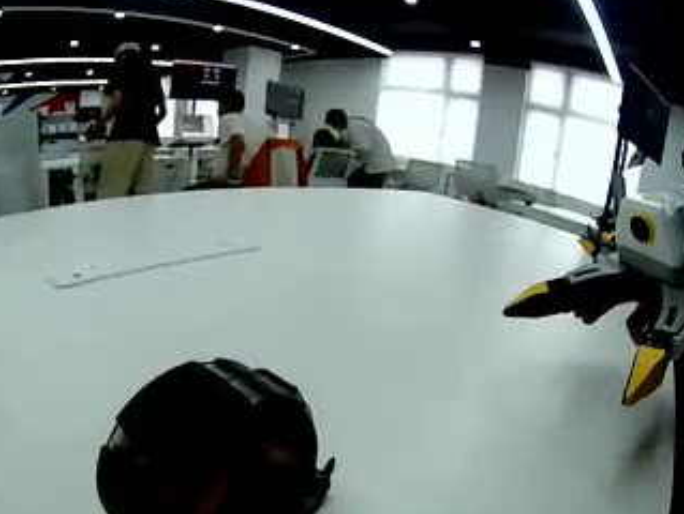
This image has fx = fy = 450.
In camera coordinates, the spot at pixel (x=539, y=367) has a depth of 389 millimeters.
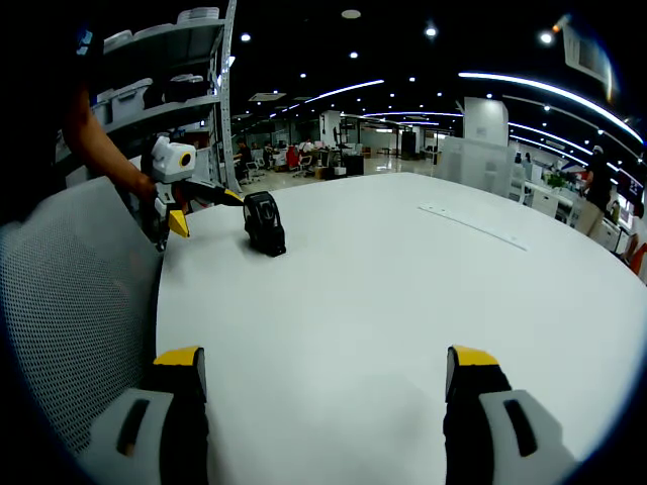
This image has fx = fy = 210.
In camera coordinates, the spot at pixel (x=241, y=376) has a depth of 145 millimeters.
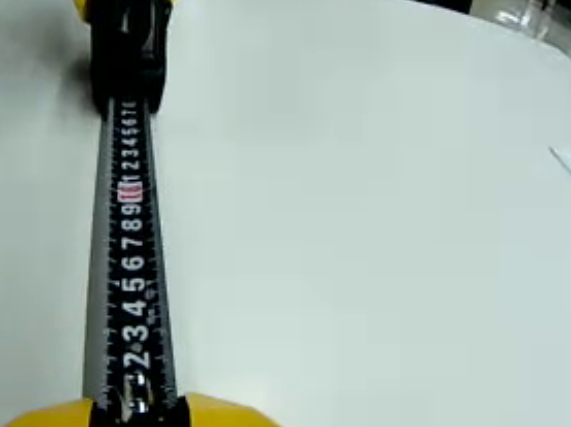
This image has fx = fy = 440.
In camera coordinates, the spot at pixel (x=5, y=372) has a depth of 120 millimeters.
